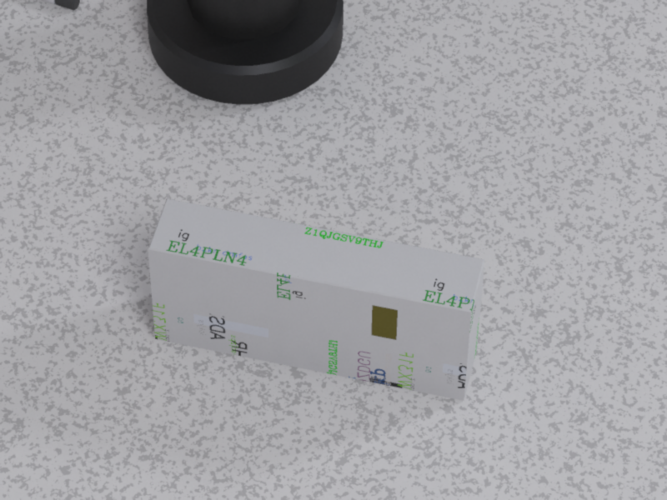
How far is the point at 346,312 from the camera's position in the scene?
1.401 m

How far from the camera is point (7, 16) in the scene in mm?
1621

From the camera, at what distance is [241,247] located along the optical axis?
1.399 metres

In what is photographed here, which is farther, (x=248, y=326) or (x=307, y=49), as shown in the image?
(x=307, y=49)

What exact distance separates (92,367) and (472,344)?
218 millimetres

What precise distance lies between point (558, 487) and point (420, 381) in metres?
0.099

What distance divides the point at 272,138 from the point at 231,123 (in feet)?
0.092

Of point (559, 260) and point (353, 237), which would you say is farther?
point (559, 260)

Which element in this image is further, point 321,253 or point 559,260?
point 559,260

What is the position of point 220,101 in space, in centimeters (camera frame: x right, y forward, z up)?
(-7.0, 157.1, 9.2)

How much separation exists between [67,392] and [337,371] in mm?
153

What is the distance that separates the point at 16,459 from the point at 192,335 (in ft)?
0.404

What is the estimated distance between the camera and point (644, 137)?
1563 millimetres

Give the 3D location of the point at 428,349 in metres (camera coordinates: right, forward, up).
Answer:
(0.052, 1.409, -0.055)

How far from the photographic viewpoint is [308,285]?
139.0 centimetres

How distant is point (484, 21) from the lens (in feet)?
5.321

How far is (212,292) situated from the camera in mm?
1415

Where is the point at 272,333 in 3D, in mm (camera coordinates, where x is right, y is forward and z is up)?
(-34, 1433, -47)

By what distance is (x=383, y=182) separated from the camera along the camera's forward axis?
1.539 meters

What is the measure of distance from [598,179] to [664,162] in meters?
0.043

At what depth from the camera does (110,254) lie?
1.503 meters
